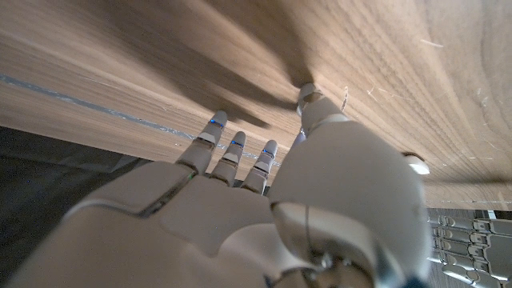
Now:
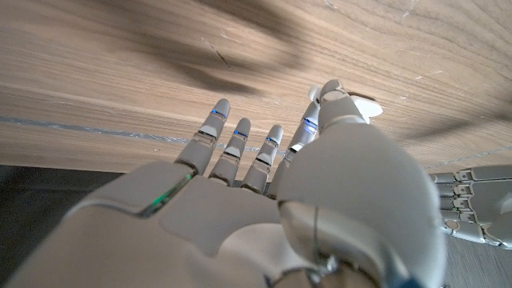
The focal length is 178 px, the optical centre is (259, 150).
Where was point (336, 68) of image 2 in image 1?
[421, 137]
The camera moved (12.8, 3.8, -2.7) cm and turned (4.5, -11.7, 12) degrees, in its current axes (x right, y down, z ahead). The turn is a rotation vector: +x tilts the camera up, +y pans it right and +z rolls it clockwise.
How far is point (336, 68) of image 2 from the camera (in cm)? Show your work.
Same point in image 1: (421, 137)
Lens distortion: small, but non-square pixels can throw off triangulation
Depth ≈ 18.3 cm
